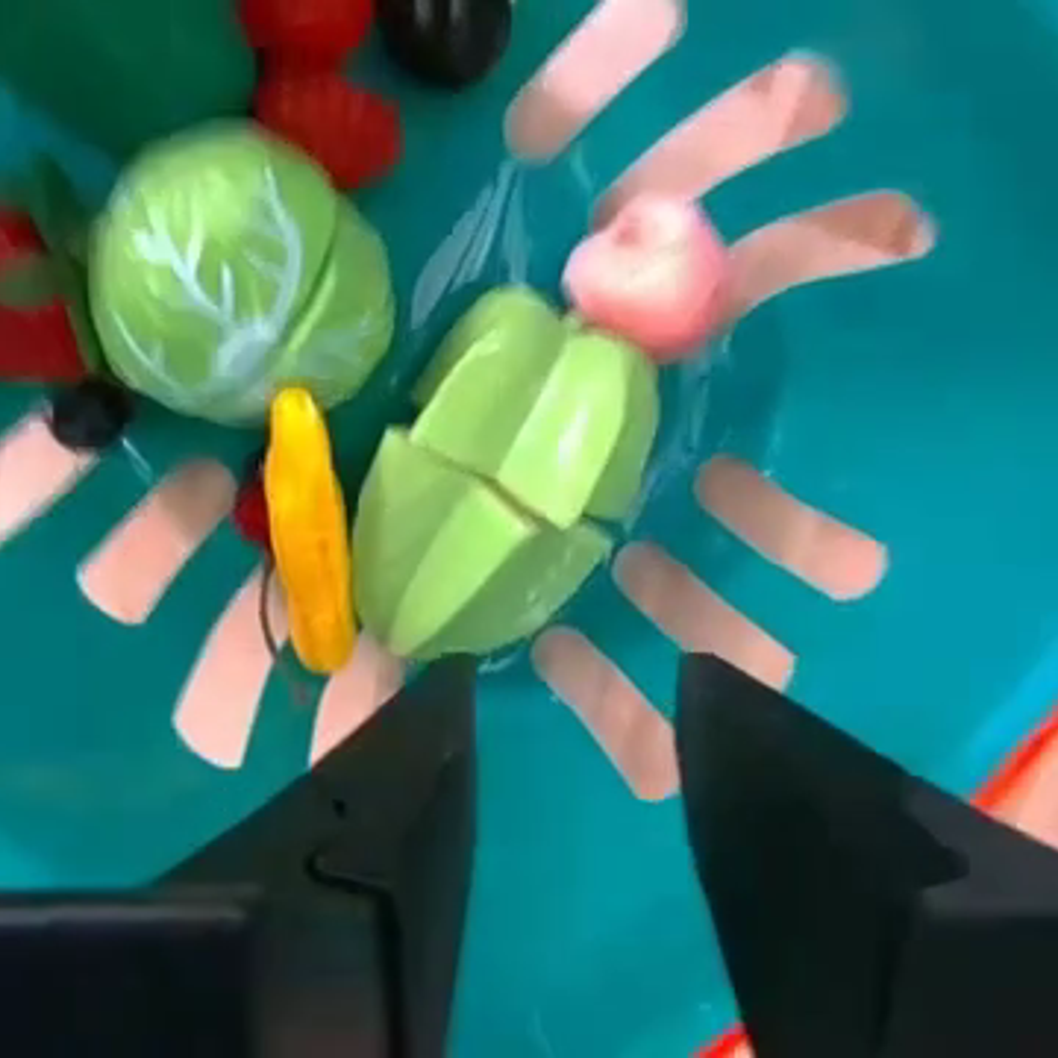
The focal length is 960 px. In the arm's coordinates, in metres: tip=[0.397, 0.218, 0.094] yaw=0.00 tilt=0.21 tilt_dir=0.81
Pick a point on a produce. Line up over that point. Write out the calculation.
Produce: pixel (545, 427)
Where the gripper would land: (515, 577)
Error right in the picture ≈ 0.005 m
Error up in the picture ≈ 0.026 m
Picture right, in the arm's axes = (cos(yaw), sin(yaw)) = (cos(0.00), sin(0.00)) = (1.000, 0.000)
Picture up, in the arm's axes = (-sin(yaw), cos(yaw)) = (0.000, 1.000)
Move = error right × picture right + error up × picture up = 0.005 × (1.000, 0.000) + 0.026 × (0.000, 1.000) = (0.005, 0.026) m
Goal = tip + move = (0.397, 0.218) + (0.005, 0.026) = (0.402, 0.244) m
Length of the move = √(0.005² + 0.026²) = 0.026 m
Already lined up (within 0.02 m)? 0.026 ≥ 0.02, so no
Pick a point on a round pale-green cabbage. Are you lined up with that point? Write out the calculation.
Round pale-green cabbage: pixel (239, 271)
Where the gripper would land: (515, 577)
Error right in the picture ≈ -0.044 m
Error up in the picture ≈ 0.052 m
Picture right, in the arm's axes = (cos(yaw), sin(yaw)) = (cos(0.00), sin(0.00)) = (1.000, 0.000)
Picture up, in the arm's axes = (-sin(yaw), cos(yaw)) = (0.000, 1.000)
Move = error right × picture right + error up × picture up = -0.044 × (1.000, 0.000) + 0.052 × (0.000, 1.000) = (-0.044, 0.052) m
Goal = tip + move = (0.397, 0.218) + (-0.044, 0.052) = (0.353, 0.270) m
Length of the move = √((-0.044)² + 0.052²) = 0.068 m
Lined up (within 0.02 m)? 0.068 ≥ 0.02, so no
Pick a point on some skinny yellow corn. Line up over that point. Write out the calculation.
Skinny yellow corn: pixel (310, 530)
Where the gripper would land: (515, 577)
Error right in the picture ≈ -0.035 m
Error up in the picture ≈ 0.008 m
Picture right, in the arm's axes = (cos(yaw), sin(yaw)) = (cos(0.00), sin(0.00)) = (1.000, 0.000)
Picture up, in the arm's axes = (-sin(yaw), cos(yaw)) = (0.000, 1.000)
Move = error right × picture right + error up × picture up = -0.035 × (1.000, 0.000) + 0.008 × (0.000, 1.000) = (-0.035, 0.008) m
Goal = tip + move = (0.397, 0.218) + (-0.035, 0.008) = (0.362, 0.226) m
Length of the move = √((-0.035)² + 0.008²) = 0.036 m
Already lined up (within 0.02 m)? 0.036 ≥ 0.02, so no
